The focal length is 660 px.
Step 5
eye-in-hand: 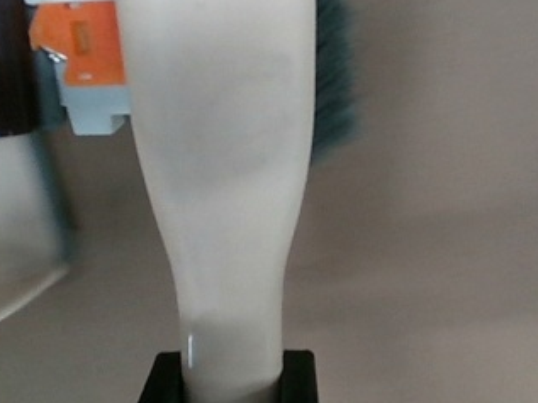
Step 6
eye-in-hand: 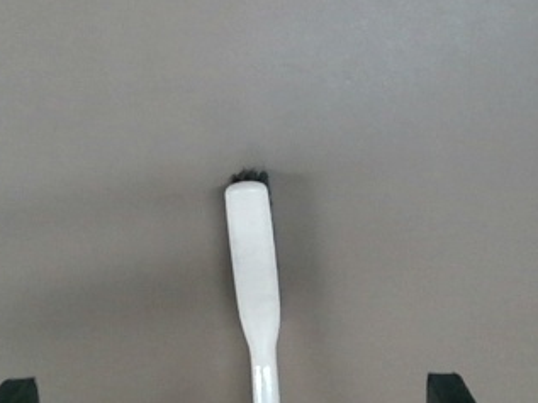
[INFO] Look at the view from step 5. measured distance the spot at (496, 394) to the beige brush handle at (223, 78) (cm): 14.1
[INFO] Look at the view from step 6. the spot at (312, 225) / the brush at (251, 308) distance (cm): 9.7
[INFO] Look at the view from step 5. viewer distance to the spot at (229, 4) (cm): 11.3
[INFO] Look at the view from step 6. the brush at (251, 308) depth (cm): 60.5
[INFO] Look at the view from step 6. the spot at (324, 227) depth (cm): 63.1
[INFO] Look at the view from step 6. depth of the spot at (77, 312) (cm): 65.8
